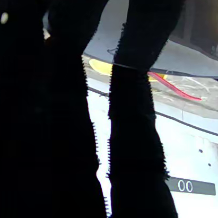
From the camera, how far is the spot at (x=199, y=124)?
88.9 centimeters
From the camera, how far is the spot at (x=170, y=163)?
76.0 centimeters
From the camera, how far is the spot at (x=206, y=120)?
91.7 centimeters
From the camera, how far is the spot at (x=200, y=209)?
83.3 centimeters
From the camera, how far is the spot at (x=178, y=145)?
79.9 centimeters
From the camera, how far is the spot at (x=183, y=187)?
79.2 centimeters
